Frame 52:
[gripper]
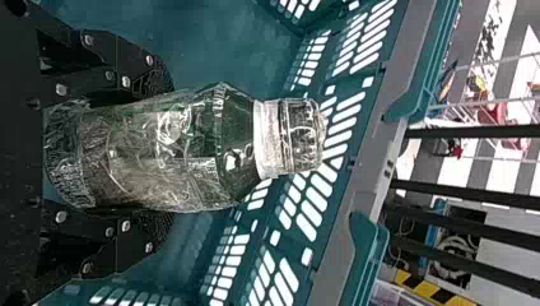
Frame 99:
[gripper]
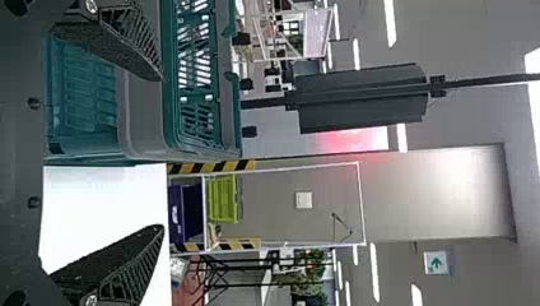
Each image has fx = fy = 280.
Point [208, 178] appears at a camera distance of 200.8 cm.
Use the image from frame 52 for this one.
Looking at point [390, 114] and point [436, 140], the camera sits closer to point [390, 114].
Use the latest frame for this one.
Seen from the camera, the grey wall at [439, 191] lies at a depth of 210.5 cm.
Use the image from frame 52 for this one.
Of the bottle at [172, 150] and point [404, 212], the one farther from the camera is point [404, 212].
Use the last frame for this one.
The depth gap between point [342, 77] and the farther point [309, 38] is 61.9 cm.
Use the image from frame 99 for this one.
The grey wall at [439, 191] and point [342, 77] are 126.6 cm apart.
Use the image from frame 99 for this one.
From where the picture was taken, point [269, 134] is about 233.5 cm away.
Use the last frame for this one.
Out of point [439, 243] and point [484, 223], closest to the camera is point [484, 223].
